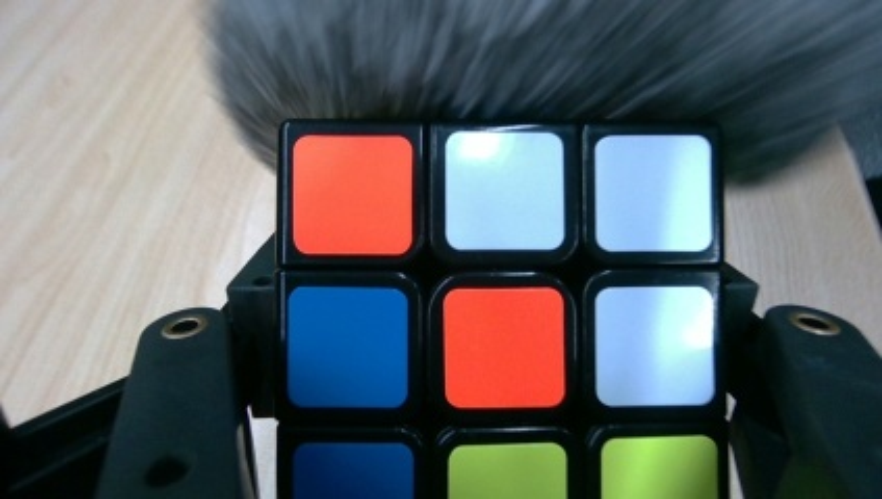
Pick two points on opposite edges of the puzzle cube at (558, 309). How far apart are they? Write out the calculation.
Actual size ≈ 6.8 cm
Edges: (279, 309), (718, 309)
Size in pixels = 718 - 279 = 439 px
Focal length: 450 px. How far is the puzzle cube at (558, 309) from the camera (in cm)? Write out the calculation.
Distance = focal length × actual size / size in pixels = 450 × 6.8 / 439 = 7.0 cm
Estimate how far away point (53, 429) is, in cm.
6.1
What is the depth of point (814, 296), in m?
0.157
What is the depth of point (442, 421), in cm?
7.0
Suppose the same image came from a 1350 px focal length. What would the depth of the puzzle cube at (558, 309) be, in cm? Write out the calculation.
Distance = focal length × actual size / size in pixels = 1350 × 6.8 / 439 = 20.9 cm
